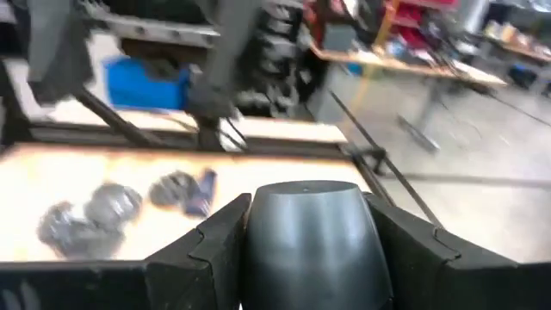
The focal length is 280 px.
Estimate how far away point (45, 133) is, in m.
0.56
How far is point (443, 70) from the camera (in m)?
2.34
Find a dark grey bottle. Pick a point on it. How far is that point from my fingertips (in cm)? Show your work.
Where the fingertips would meet: pixel (303, 204), depth ≈ 10.9 cm
Dark grey bottle: pixel (307, 232), depth ≈ 7.1 cm
Forward = object depth - fingertip depth = 7.1 - 10.9 = -3.8 cm
Right of the fingertips ≈ -0.3 cm
Down from the fingertips ≈ 0.1 cm
Straight-line distance = sqrt(forward^2 + right^2 + down^2) = sqrt((-3.8)^2 + (-0.3)^2 + 0.1^2) = 3.8 cm
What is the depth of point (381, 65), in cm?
211.4
